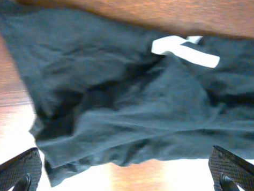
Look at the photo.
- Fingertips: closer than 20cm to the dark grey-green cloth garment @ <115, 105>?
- yes
